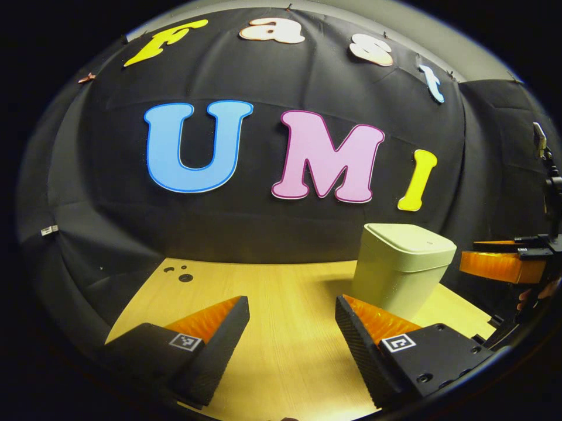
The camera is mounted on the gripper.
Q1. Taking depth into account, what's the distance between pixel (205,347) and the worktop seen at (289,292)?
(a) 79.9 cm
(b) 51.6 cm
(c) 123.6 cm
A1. b

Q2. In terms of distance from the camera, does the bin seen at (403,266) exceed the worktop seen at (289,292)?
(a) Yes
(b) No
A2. b

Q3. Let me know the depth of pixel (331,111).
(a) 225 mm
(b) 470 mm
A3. b

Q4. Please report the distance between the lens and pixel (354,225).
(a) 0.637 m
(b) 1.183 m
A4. a

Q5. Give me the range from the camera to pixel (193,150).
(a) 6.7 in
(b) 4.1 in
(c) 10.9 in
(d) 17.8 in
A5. d

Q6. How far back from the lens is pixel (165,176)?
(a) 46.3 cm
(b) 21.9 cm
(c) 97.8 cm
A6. a

